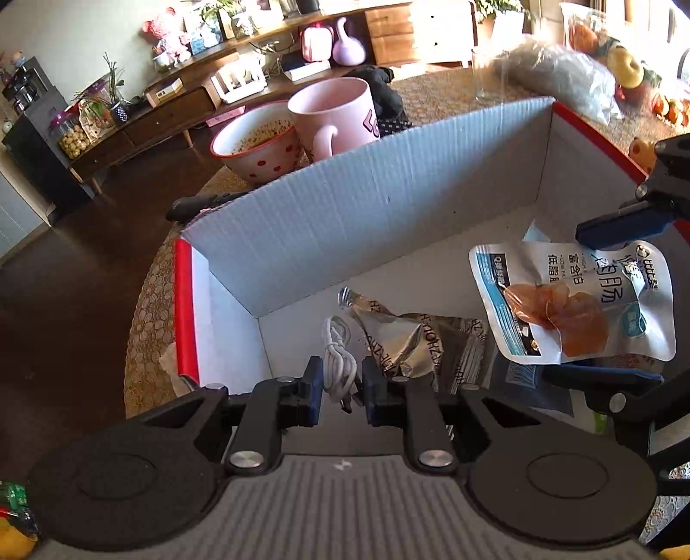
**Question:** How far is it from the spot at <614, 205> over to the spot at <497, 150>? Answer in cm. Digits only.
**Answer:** 9.3

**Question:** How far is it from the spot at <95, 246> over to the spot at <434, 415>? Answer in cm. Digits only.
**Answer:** 195.3

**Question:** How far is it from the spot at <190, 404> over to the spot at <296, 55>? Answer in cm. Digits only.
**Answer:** 175.5

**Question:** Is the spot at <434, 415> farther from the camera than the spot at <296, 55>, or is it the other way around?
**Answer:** spot at <296, 55>

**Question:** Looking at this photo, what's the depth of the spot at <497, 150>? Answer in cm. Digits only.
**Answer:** 19.5

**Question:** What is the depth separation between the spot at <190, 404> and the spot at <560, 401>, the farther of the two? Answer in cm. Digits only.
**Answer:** 5.0

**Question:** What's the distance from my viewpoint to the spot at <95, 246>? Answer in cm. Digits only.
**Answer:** 141.2

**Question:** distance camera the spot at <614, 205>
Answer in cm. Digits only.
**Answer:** 15.4

